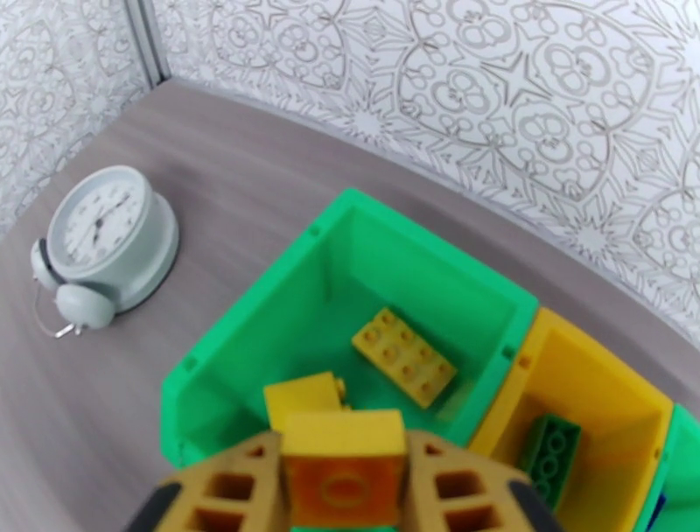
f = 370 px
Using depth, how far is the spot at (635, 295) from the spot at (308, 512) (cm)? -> Approximately 36.9 cm.
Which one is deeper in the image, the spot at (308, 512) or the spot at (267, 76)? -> The spot at (267, 76) is the more distant one.
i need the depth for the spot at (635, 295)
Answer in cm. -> Its depth is about 28.1 cm.
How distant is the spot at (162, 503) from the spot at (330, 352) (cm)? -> Roughly 18.2 cm.
